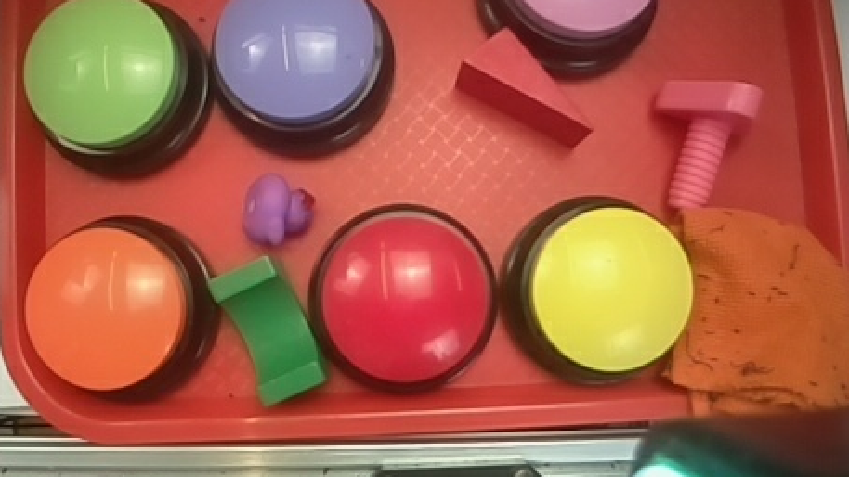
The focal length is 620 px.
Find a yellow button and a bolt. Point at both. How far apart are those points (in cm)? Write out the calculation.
Yellow button: pixel (604, 288), depth ~ 27.9 cm
Bolt: pixel (705, 134), depth ~ 30.1 cm
Gap across the image ~ 9.8 cm
Depth gap = 30.1 - 27.9 = 2.2 cm
Straight-line distance = sqrt(gap across the image**2 + depth gap**2) = sqrt(9.8**2 + 2.2**2) = 10.0 cm
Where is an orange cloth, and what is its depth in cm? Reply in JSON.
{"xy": [768, 310], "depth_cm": 29.2}
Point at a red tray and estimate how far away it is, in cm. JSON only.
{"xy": [396, 412], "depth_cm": 30.0}
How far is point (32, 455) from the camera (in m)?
0.32
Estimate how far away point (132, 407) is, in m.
0.30
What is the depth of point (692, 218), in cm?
29.8
